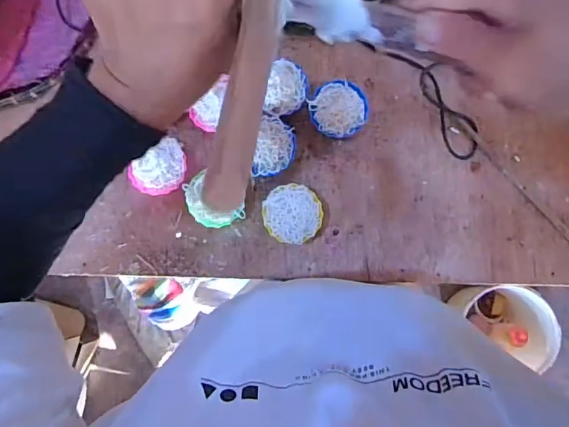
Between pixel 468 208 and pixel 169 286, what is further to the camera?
pixel 169 286

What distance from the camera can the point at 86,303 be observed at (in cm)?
135.9

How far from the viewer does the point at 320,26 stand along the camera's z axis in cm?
24.4

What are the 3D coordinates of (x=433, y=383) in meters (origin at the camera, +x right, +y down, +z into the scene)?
(0.086, 0.098, 0.259)

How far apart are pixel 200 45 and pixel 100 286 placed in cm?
130.3

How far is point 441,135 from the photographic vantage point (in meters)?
0.492

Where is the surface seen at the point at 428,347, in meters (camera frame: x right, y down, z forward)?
(0.091, 0.084, 0.283)

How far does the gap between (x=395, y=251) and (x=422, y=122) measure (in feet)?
0.480

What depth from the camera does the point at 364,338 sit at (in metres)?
0.307

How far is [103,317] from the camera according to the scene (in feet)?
4.400

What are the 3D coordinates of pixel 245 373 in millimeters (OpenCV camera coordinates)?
(-25, 102, 287)

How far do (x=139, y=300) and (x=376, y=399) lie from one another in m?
1.096

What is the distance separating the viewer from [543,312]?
1.058 metres

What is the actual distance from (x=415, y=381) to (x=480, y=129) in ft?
1.086

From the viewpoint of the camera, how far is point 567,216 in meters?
0.476

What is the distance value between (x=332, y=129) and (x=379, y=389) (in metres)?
0.284

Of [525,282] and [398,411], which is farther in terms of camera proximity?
[525,282]

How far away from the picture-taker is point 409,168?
1.617 ft

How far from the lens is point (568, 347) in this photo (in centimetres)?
124.7

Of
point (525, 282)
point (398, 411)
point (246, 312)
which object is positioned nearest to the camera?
point (398, 411)

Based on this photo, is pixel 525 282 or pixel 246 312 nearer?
pixel 246 312

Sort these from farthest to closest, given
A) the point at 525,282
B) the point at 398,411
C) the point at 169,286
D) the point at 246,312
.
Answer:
the point at 169,286 > the point at 525,282 > the point at 246,312 > the point at 398,411

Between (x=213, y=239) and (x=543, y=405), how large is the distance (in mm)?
343
